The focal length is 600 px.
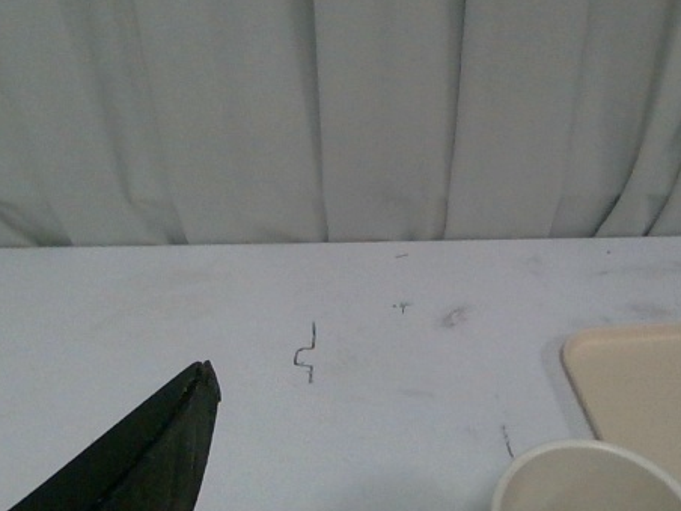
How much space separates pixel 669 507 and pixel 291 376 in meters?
0.27

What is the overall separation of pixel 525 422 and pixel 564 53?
0.30m

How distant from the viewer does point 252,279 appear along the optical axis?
0.58 meters

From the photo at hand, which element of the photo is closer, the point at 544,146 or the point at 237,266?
the point at 544,146

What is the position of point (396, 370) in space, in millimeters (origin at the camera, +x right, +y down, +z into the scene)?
(44, 88, 465)

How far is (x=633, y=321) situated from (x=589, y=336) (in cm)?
5.5

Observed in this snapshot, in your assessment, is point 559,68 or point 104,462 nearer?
point 104,462

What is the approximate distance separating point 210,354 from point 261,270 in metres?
0.12

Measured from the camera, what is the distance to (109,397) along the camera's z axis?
0.46 m

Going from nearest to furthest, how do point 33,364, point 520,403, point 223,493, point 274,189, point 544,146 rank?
point 223,493 < point 520,403 < point 33,364 < point 544,146 < point 274,189

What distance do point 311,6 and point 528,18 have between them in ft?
0.57

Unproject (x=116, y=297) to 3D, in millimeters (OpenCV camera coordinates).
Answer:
(-201, 38, 565)

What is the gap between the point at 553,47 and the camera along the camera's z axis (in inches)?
18.69

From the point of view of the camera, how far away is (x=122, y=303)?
1.823 feet

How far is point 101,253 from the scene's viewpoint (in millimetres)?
632

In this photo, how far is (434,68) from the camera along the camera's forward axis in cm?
49.1

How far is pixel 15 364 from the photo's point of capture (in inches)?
19.56

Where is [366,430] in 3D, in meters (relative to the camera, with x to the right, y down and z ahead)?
(0.019, 0.120, 0.416)

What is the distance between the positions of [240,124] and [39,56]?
16.2 cm

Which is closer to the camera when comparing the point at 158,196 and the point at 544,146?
the point at 544,146

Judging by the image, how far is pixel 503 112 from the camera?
20.11 inches

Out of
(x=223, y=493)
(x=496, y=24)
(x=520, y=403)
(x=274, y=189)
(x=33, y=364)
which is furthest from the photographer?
(x=274, y=189)

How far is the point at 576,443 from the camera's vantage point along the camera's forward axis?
11.44 inches
